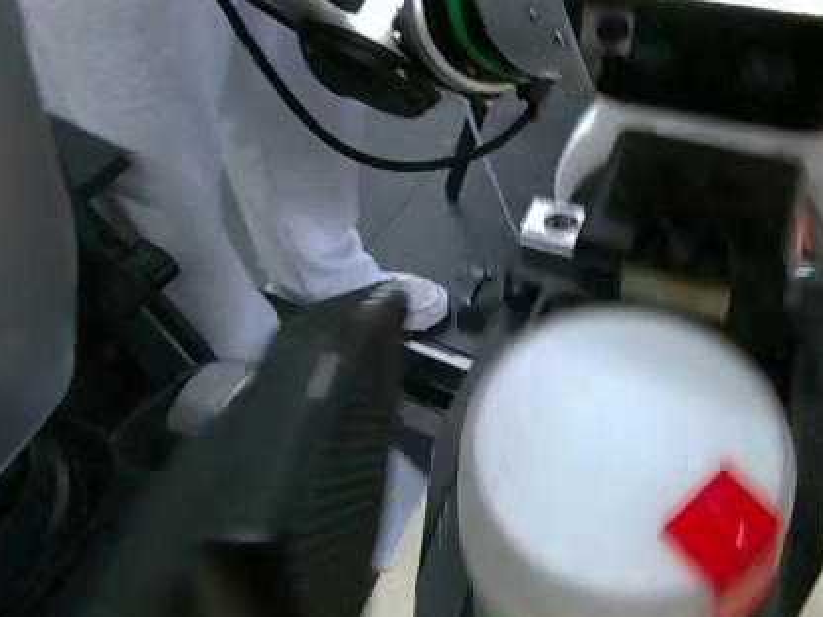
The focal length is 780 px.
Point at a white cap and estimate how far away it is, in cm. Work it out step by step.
Position in the image: (630, 451)
Edges: (463, 447), (782, 532)
Size in pixels = √((782 - 463)² + (532 - 447)²) = 330 px
True size ≈ 3.7 cm
Depth = focal length × true size / size in pixels = 780 × 3.7 / 330 = 8.7 cm
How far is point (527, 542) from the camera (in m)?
0.083
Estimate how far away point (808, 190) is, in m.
0.134
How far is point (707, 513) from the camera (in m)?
0.083
